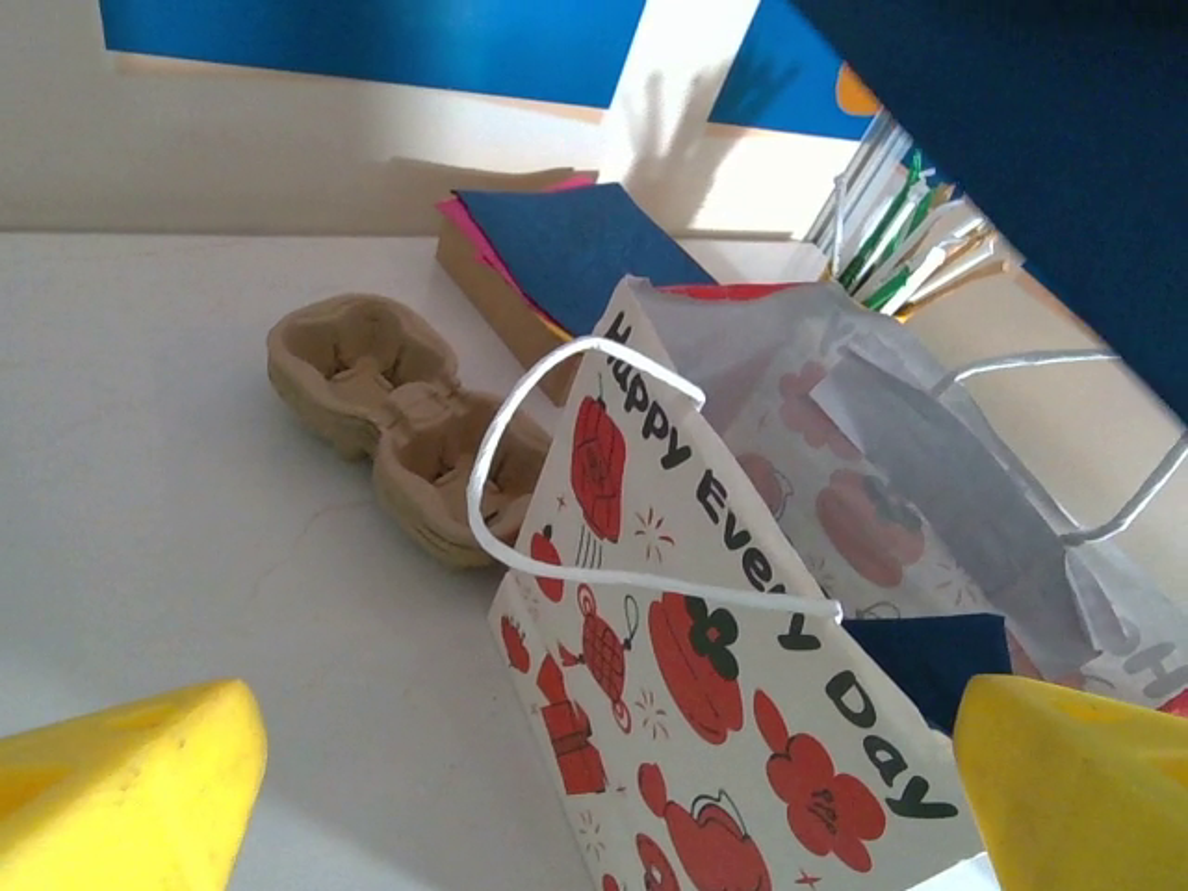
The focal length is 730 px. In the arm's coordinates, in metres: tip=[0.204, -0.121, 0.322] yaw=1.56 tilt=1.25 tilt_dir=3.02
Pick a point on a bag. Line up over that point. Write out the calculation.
Bag: at (728, 747)
Where the gripper would land: below the picture
Offset right in the picture ≈ 0.090 m
Offset up in the picture ≈ 0.060 m
Picture right, in the arm's axes = (cos(yaw), sin(yaw)) = (cos(1.56), sin(1.56)) = (0.011, 1.000)
Picture up, in the arm's axes = (-sin(yaw), cos(yaw)) = (-1.000, 0.011)
Move = offset right · picture right + offset up · picture up = 0.090 · (0.011, 1.000) + 0.060 · (-1.000, 0.011) = (-0.059, 0.091) m
Goal = tip + move = (0.204, -0.121) + (-0.059, 0.091) = (0.145, -0.030) m
Length of the move = √((-0.059)² + 0.091²) = 0.108 m
Lined up before moving (within 0.02 m)? 0.108 ≥ 0.02, so no
